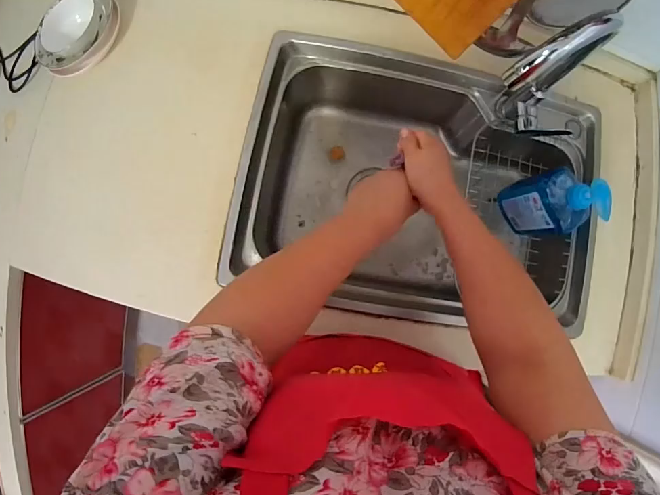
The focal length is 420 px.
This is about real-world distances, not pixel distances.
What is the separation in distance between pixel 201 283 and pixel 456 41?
50.0cm

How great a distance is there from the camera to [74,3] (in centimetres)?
57.4

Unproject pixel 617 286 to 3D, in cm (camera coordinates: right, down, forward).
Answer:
(53.3, 8.4, 64.4)

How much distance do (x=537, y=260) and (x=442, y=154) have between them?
39.4cm

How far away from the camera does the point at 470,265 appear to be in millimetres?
410

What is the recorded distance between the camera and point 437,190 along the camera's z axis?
1.515ft

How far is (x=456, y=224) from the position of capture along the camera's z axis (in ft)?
1.428

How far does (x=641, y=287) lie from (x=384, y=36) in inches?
25.48

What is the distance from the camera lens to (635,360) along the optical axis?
575 mm

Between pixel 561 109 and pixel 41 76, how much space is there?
1.009m

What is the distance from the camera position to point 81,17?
0.589 meters

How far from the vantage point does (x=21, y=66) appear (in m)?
0.609

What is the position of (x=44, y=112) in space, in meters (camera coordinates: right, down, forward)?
(-0.563, -0.242, 0.639)

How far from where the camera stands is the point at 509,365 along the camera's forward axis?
0.350 meters

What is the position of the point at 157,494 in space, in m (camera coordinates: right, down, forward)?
(-0.097, 0.134, 0.184)

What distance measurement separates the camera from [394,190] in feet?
1.563
